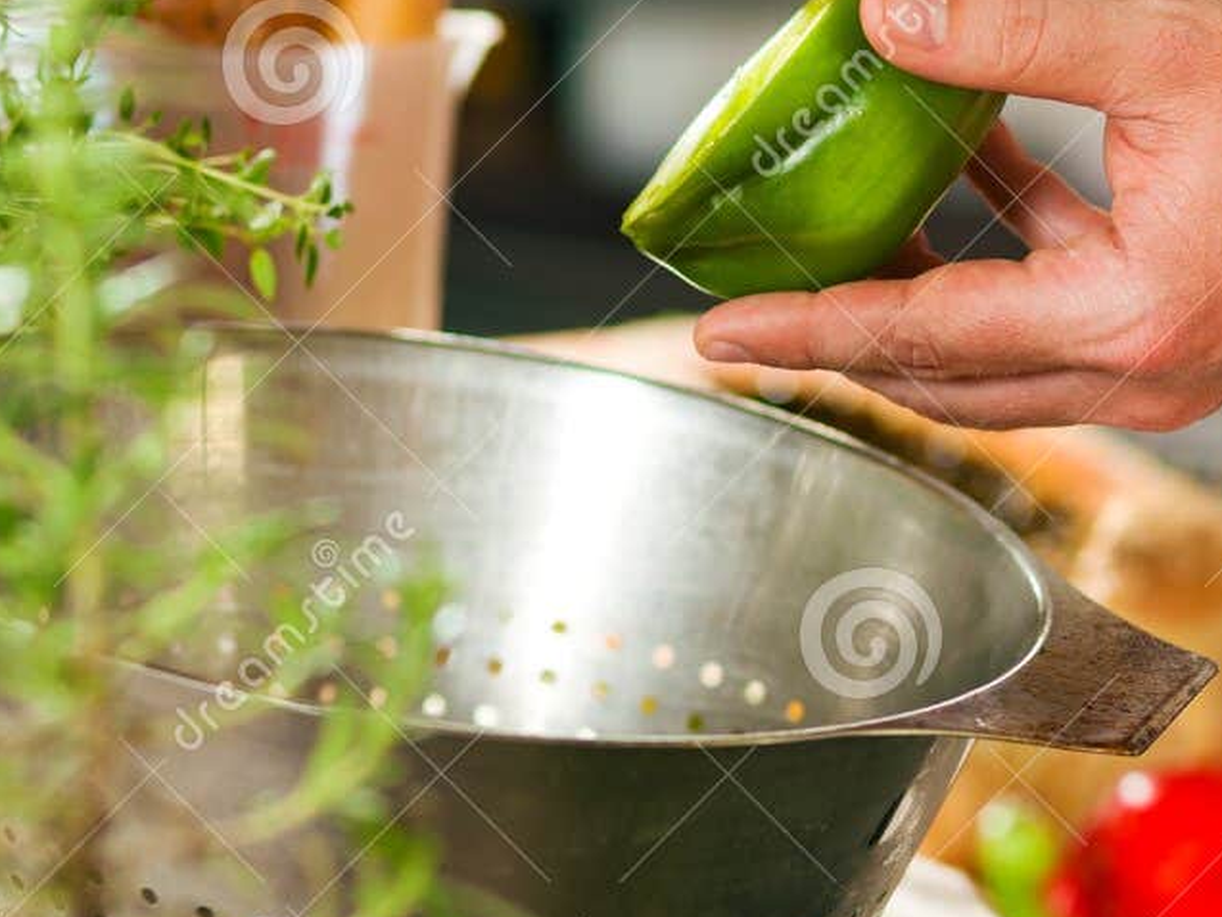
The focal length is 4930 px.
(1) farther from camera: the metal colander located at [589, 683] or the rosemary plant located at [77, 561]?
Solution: That's the metal colander.
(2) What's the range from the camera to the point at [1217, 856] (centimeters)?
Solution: It's about 89.7 cm away.
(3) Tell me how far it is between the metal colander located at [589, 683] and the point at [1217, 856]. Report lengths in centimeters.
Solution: It comes to 30.6 cm.
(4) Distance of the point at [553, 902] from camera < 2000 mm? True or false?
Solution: true
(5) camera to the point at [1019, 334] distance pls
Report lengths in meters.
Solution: The point at [1019, 334] sits about 1.211 m away.
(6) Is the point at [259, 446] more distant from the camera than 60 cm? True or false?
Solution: true
